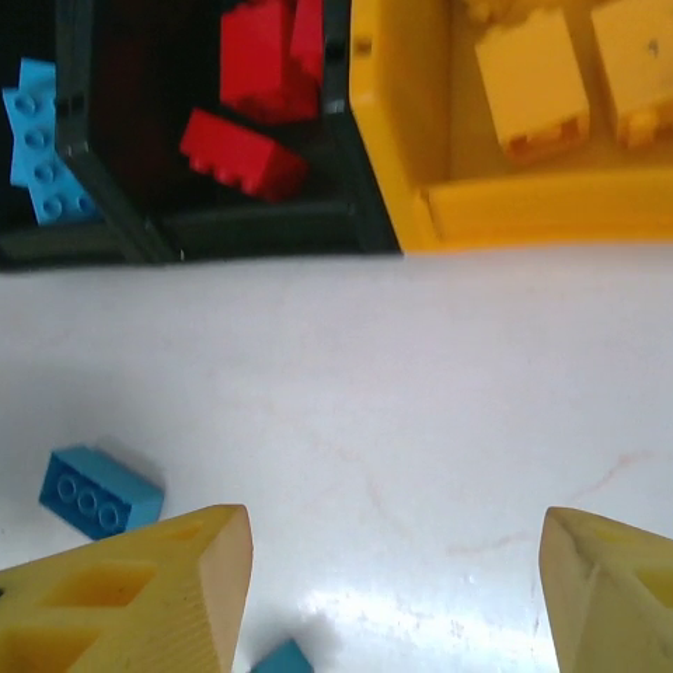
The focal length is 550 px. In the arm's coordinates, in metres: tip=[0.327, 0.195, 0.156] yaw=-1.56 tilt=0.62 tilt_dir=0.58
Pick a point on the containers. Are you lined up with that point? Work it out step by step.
Containers: pixel (574, 208)
Where the gripper would land, going straight down: (518, 434)
Gap right in the image ≈ 0.024 m
Gap up in the image ≈ 0.080 m
Image right, in the arm's axes = (cos(yaw), sin(yaw)) = (cos(-1.56), sin(-1.56)) = (0.011, -1.000)
Image up, in the arm's axes = (-sin(yaw), cos(yaw)) = (1.000, 0.011)
Move = gap right · image right + gap up · image up = 0.024 · (0.011, -1.000) + 0.080 · (1.000, 0.011) = (0.080, -0.023) m
Target = tip + move = (0.327, 0.195) + (0.080, -0.023) = (0.407, 0.172) m
Length of the move = √(0.080² + (-0.023)²) = 0.083 m
Lined up (within 0.02 m)? 0.083 ≥ 0.02, so no
